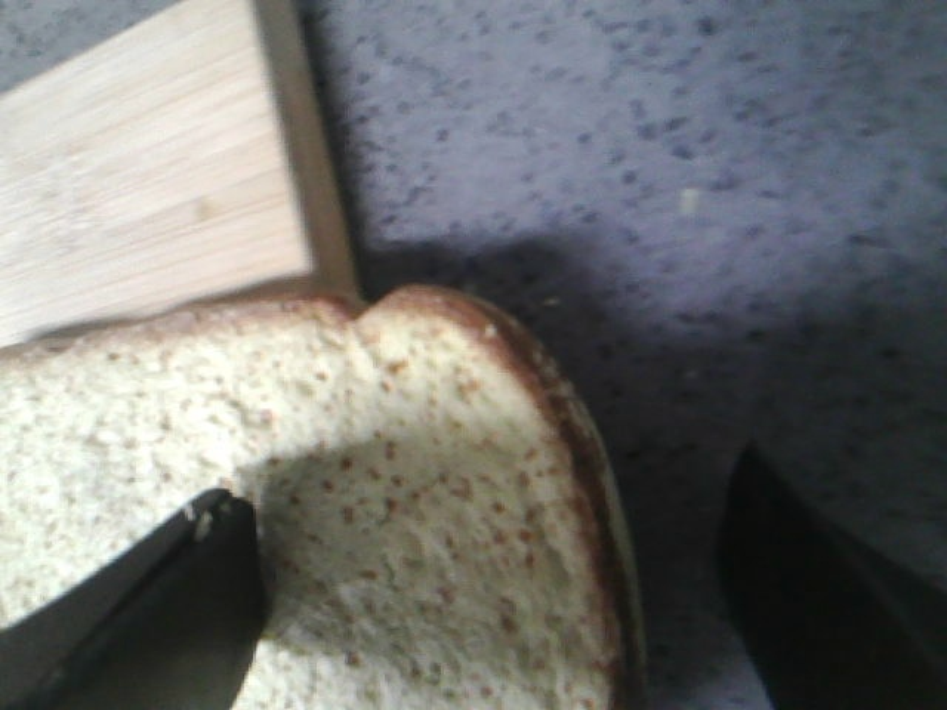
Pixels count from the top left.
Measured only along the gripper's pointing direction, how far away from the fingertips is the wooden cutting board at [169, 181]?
About 0.063 m.
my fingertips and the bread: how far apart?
About 0.017 m.
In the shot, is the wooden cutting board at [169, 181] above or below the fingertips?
Above.
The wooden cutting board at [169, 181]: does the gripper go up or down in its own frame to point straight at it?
Up.
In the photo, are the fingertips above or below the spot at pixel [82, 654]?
Above.
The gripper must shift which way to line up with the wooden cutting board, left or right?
Left.
